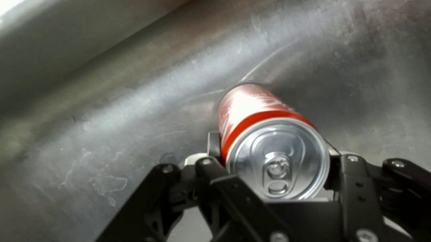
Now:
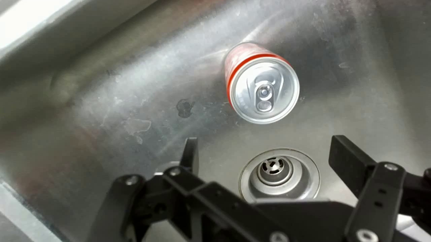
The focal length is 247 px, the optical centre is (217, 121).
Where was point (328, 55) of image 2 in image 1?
[352, 103]
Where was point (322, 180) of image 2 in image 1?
out of view
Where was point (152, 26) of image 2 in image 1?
[130, 63]
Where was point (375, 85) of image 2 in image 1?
[414, 142]
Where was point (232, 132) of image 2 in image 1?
hidden
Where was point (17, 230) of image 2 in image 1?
out of view
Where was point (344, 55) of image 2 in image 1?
[373, 104]
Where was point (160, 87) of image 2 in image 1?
[139, 138]
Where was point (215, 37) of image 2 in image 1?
[210, 78]
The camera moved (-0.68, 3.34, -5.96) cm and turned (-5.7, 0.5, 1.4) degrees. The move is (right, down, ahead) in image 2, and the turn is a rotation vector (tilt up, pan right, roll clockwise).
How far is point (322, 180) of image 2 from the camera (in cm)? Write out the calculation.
Same point in image 1: out of view, so can't triangulate
Depth ~ 35.2 cm
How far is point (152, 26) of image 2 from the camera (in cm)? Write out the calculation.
Same point in image 1: (130, 63)
Lens distortion: small
Corrected for the turn = (130, 63) rotated by (5.7, -0.5, -1.4) degrees = (123, 38)
Shift in x = 123 - 152 = -29 px
Pixels from centre = 123 - 217 = -94 px
Depth = (focal length * move right - pixels from centre * move ahead) / shift = (247 * (-0.68) - (-94) * (-5.96)) / (-29) = (-167.96 - 560.24) / (-29) = -728.2 / (-29) = 25.1 cm
